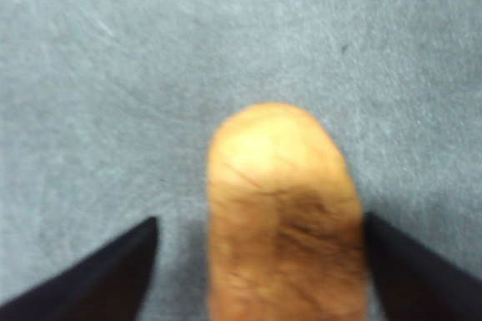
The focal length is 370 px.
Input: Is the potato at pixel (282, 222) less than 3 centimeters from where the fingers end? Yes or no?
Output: yes
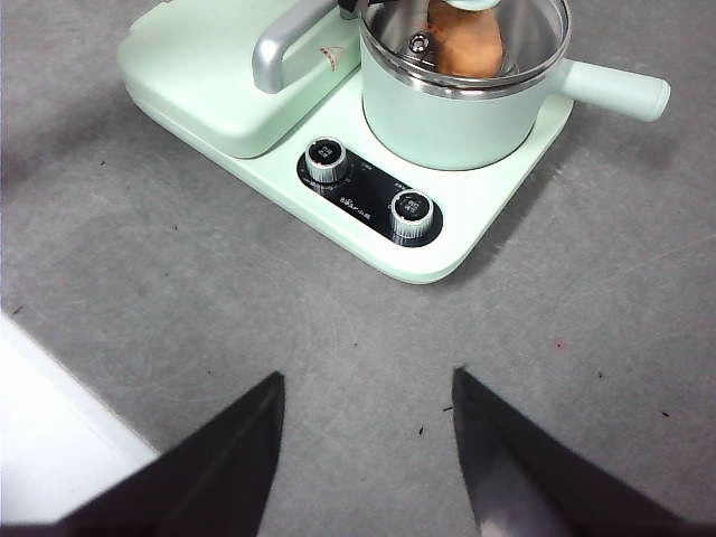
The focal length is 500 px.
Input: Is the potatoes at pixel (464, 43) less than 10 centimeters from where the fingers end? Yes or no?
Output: no
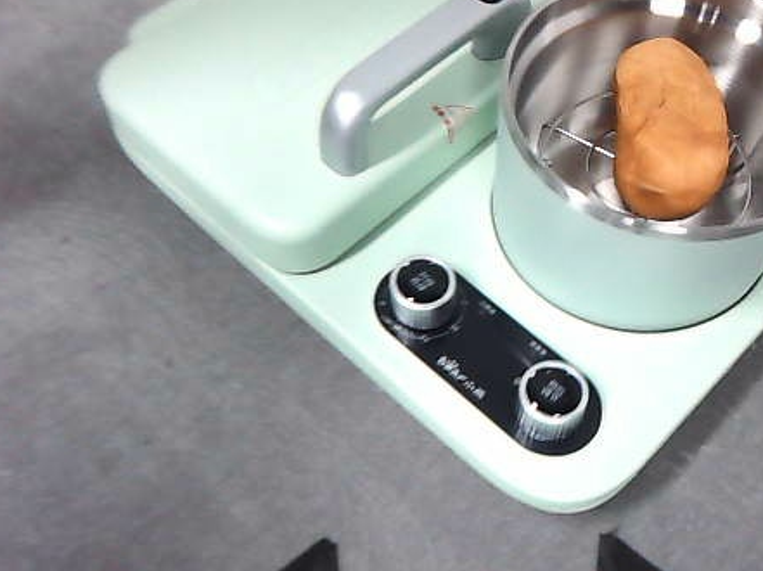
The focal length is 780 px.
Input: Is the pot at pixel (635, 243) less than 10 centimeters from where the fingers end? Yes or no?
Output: no
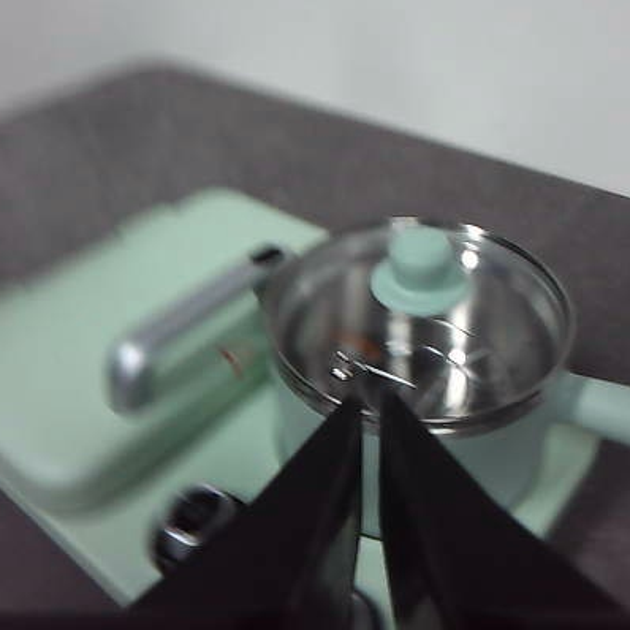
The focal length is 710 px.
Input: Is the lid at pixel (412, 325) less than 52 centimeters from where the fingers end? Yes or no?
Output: yes
